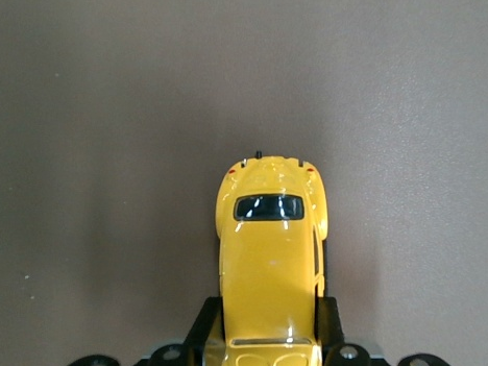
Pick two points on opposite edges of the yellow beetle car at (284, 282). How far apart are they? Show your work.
Actual size ≈ 4.0 cm
Endpoints: (220, 282), (324, 282)
Apparent size = 324 - 220 = 104 px
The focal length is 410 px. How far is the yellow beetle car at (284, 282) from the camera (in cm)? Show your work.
Depth = focal length × actual size / apparent size = 410 × 4.0 / 104 = 15.8 cm
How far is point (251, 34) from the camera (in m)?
0.182
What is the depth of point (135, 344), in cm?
18.4
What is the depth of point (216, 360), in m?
0.142
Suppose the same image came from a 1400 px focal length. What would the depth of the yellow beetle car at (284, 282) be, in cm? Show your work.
Depth = focal length × actual size / apparent size = 1400 × 4.0 / 104 = 53.8 cm
